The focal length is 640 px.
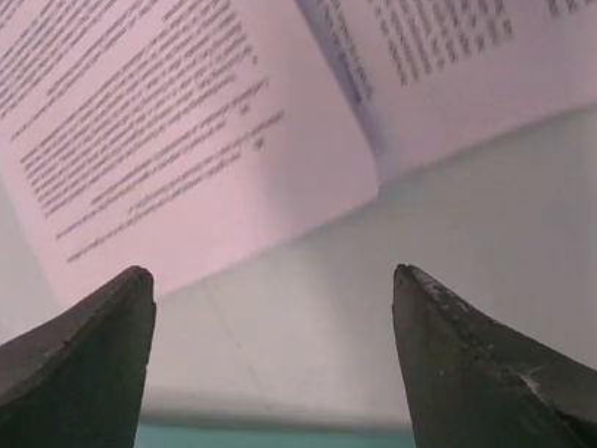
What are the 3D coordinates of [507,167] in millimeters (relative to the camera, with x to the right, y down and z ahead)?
(63, -18, 195)

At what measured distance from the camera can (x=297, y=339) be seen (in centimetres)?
25.9

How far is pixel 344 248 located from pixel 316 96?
56 mm

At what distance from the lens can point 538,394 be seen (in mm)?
75

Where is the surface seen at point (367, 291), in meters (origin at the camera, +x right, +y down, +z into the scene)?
(0.025, 0.024, 0.234)

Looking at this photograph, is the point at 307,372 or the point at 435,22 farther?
the point at 307,372

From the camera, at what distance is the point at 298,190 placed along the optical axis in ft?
0.78

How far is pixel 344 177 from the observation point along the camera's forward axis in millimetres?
226

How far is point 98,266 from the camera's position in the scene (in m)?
0.32

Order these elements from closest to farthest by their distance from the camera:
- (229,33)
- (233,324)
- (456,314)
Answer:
(456,314) → (229,33) → (233,324)

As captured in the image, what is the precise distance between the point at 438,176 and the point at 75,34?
18.0 centimetres

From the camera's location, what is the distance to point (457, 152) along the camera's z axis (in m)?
0.20

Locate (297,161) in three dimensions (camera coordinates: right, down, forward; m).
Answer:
(-0.001, -0.024, 0.235)

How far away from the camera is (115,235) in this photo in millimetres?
303

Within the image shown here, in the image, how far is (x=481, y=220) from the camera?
20.4 centimetres

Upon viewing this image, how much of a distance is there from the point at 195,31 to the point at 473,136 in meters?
0.12

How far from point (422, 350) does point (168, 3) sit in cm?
18.8

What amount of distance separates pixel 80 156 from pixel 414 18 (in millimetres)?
179

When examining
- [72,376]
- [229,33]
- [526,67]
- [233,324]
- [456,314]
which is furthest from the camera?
[233,324]

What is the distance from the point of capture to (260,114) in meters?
0.24

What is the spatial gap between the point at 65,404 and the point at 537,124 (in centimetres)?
15.4

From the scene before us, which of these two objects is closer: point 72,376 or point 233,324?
point 72,376
